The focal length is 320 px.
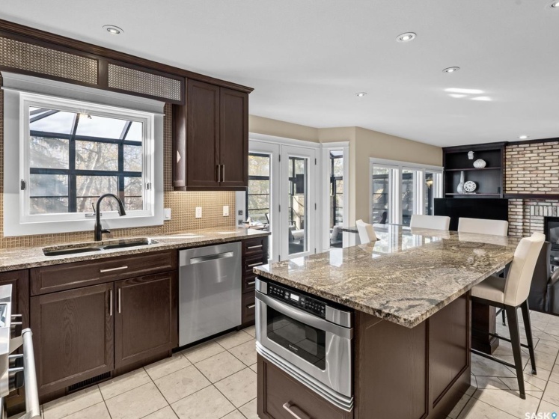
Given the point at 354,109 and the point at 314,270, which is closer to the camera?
the point at 314,270

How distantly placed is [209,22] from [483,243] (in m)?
2.78

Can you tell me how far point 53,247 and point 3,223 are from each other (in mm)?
365

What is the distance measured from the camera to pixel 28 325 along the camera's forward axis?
1908 millimetres

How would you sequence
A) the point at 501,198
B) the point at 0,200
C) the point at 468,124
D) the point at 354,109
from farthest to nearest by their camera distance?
1. the point at 501,198
2. the point at 468,124
3. the point at 354,109
4. the point at 0,200

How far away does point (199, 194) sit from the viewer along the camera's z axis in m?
3.45

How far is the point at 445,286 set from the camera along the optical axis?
1563mm

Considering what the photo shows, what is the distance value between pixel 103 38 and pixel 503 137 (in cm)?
682

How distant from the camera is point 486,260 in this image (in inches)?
83.6

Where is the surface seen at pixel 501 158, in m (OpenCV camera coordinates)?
(4.67, -1.06, 6.90)

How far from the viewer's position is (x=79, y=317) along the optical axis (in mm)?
2124

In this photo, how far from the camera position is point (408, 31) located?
2.13 m

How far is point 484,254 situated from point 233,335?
7.35 feet

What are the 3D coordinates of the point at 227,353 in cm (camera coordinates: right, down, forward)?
(-45, 124, 273)

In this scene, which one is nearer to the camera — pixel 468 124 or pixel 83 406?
pixel 83 406

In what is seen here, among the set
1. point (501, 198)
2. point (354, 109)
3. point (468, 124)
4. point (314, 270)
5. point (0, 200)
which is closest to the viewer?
point (314, 270)

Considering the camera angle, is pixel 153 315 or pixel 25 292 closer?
pixel 25 292

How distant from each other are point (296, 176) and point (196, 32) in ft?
9.68

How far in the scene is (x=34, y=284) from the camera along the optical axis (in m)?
1.92

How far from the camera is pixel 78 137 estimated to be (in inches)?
103

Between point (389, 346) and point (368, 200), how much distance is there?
12.9 feet

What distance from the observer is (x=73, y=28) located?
2044 millimetres

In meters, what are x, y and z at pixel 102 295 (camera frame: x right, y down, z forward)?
(-1.26, 0.61, 2.21)
